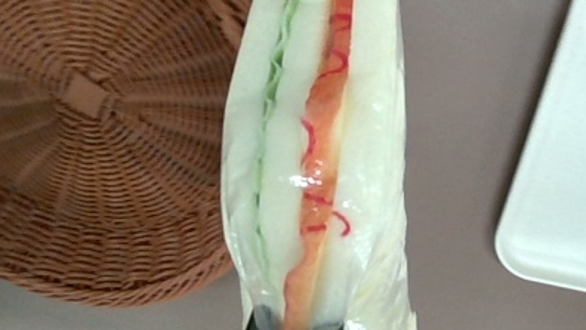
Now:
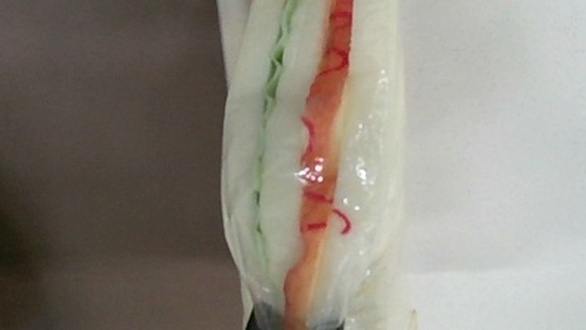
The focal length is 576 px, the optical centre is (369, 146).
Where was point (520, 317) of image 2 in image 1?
out of view
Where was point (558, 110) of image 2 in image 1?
out of view
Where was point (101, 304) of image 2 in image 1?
hidden
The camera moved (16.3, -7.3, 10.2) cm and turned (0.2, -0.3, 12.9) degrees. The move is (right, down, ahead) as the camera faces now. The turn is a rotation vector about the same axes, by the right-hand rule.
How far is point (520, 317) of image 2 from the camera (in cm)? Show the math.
Same point in image 1: out of view, so can't triangulate
Depth by eye: about 30.8 cm
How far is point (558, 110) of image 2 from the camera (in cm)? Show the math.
Same point in image 1: out of view, so can't triangulate
Depth by eye: about 26.1 cm
